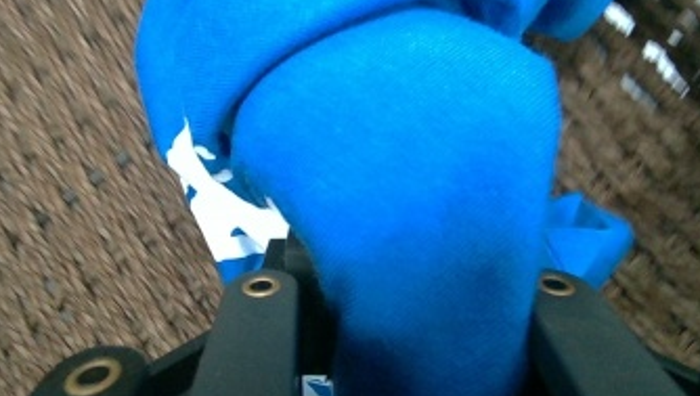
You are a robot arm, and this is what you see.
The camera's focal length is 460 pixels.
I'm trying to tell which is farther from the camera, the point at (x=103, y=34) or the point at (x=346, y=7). point at (x=103, y=34)
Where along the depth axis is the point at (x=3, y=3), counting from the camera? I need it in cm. 16.2
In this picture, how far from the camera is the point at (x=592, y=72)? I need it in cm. 15.2
